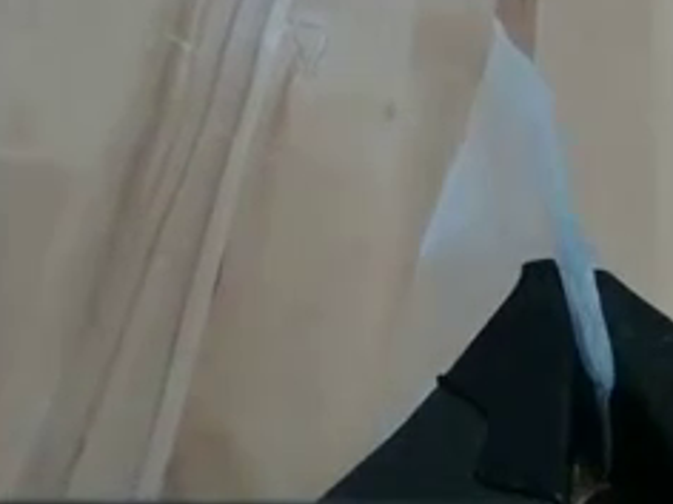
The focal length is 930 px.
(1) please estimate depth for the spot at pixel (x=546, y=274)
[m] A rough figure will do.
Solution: 0.10m.
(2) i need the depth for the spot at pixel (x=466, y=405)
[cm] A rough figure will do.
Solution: The camera is 7cm from the spot at pixel (x=466, y=405).
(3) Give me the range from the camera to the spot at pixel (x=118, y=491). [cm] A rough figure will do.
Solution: That's 27cm.
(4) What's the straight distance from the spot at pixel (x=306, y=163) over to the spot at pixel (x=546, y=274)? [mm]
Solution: The distance is about 219mm.
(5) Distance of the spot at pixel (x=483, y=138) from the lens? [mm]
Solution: Close to 319mm.
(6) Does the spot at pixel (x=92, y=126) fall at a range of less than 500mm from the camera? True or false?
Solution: True
